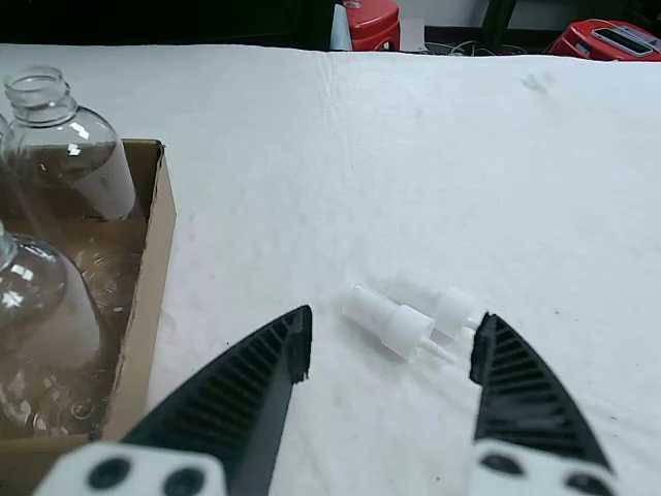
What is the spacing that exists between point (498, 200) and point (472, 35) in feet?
5.550

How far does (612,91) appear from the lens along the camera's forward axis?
17.40 inches

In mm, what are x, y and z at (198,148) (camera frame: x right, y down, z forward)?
(-91, -69, 341)

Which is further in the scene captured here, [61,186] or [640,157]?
[640,157]

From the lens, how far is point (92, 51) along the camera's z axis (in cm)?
42.7

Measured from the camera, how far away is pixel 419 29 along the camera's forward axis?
1678 millimetres

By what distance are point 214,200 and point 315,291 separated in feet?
0.317

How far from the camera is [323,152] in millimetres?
350

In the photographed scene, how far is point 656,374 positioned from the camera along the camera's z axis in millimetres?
247

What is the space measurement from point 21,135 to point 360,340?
186 mm

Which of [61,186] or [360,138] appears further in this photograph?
[360,138]

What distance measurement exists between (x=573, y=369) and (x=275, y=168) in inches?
8.70

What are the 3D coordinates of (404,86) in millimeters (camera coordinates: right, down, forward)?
(72, -140, 421)

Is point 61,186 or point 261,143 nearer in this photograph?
point 61,186

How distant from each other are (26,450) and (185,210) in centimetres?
17.3

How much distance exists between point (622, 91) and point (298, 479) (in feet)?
1.481

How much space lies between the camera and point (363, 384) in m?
0.231

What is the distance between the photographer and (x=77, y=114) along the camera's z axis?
0.696 feet

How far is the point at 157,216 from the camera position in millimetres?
232

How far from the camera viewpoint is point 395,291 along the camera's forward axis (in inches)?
10.45

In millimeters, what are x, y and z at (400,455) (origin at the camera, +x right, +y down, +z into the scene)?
(34, 95, 211)
